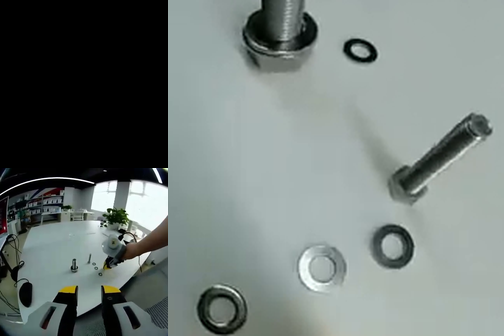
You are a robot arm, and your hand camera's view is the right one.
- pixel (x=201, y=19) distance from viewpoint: 17.3 cm.
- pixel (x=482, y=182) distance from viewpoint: 16.9 cm.
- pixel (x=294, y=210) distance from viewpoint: 14.1 cm.
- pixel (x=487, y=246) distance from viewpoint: 15.6 cm.
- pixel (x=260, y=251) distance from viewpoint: 13.1 cm.
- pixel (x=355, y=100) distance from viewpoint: 17.0 cm.
